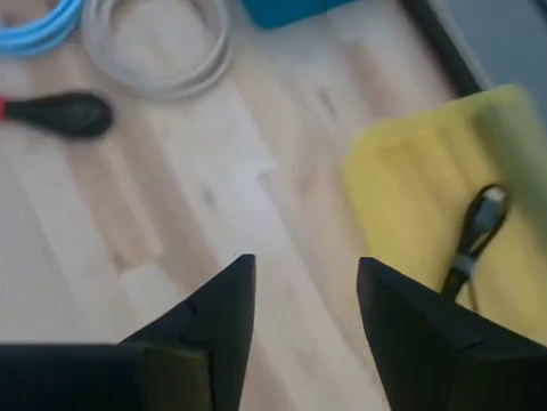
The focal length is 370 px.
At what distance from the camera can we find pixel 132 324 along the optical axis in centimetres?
32.2

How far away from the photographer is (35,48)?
0.35 meters

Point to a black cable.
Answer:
(474,242)

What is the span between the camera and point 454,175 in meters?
0.40

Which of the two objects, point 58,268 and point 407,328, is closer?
point 407,328

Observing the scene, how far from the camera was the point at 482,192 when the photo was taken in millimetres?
393

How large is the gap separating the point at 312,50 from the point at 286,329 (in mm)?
291

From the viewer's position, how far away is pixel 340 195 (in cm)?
37.6

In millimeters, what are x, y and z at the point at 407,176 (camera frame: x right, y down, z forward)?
(142, -31, 391)

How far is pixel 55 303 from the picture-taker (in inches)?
12.42

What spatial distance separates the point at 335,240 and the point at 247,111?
0.16 metres

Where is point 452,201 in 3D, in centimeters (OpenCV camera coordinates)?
(19.2, -0.4, 39.4)

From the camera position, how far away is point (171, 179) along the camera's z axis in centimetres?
35.1

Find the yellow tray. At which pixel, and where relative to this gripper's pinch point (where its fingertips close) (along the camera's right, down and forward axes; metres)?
[443, 171], offset (0.174, -0.056, 0.290)

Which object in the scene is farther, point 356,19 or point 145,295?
point 356,19

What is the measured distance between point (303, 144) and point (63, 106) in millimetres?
228

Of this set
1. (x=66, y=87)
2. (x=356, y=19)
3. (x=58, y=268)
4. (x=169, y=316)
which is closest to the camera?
(x=169, y=316)

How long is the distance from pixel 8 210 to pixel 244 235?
0.21 m

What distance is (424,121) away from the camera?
36.5 centimetres
